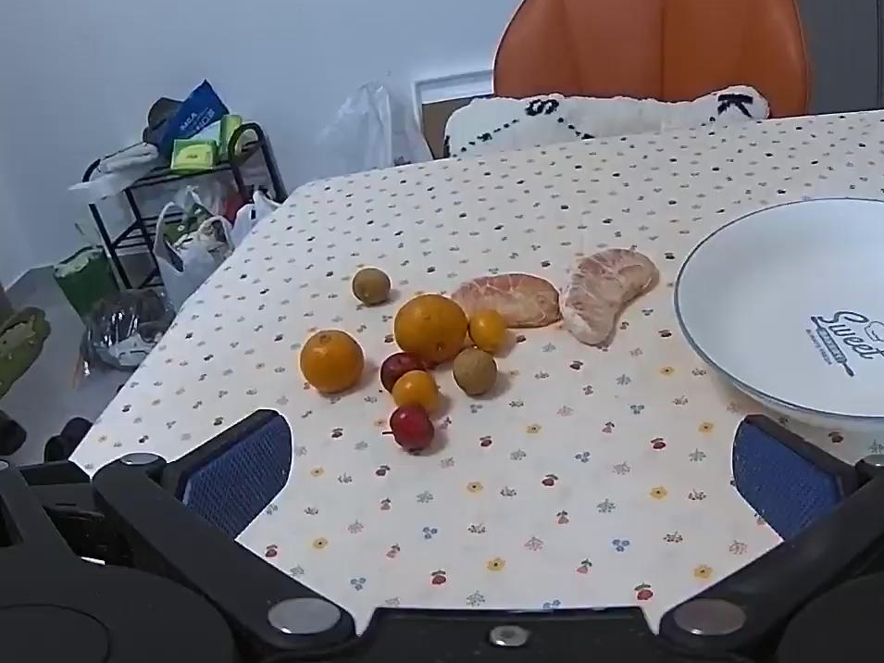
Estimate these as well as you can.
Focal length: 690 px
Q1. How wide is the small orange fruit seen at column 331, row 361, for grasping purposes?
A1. My estimate is 39 millimetres.

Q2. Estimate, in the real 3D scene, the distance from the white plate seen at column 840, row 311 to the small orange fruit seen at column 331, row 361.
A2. Just about 303 millimetres.

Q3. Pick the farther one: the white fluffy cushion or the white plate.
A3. Looks like the white fluffy cushion.

